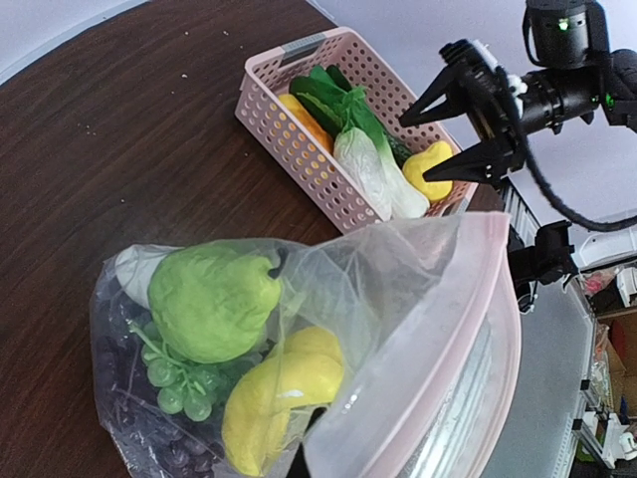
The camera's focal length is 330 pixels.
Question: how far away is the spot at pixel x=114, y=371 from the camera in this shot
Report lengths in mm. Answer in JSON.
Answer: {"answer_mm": 220}

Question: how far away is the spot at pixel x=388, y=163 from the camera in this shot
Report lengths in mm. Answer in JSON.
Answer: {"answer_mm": 397}

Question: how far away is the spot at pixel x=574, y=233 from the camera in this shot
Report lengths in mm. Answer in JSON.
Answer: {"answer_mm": 420}

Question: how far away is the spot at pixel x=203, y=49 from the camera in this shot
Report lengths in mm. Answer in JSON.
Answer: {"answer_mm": 377}

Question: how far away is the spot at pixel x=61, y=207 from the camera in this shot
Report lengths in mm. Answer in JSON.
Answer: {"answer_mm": 253}

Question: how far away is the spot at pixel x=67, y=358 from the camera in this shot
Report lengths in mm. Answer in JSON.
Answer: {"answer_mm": 226}

